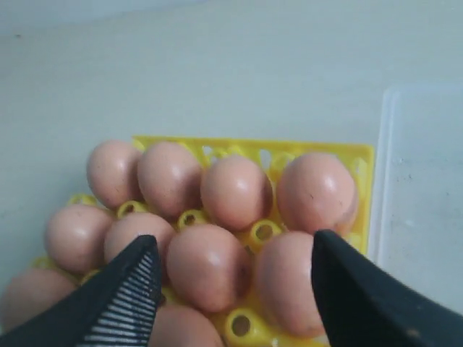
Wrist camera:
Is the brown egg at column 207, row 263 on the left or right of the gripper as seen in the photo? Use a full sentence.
The brown egg at column 207, row 263 lies to the gripper's left.
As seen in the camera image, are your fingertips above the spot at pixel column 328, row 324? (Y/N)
Y.
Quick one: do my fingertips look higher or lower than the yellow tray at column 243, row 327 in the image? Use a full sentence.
The fingertips are higher in the image.
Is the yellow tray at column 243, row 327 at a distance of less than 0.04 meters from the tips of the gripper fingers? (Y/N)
N
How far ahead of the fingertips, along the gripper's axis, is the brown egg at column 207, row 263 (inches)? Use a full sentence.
Projected onto the approach axis, the distance from the fingertips to the brown egg at column 207, row 263 comes to 1.6 inches.
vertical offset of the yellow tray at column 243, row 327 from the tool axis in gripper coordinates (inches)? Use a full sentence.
The gripper's vertical error to the yellow tray at column 243, row 327, expressed in its own frame, is 2.3 inches down.
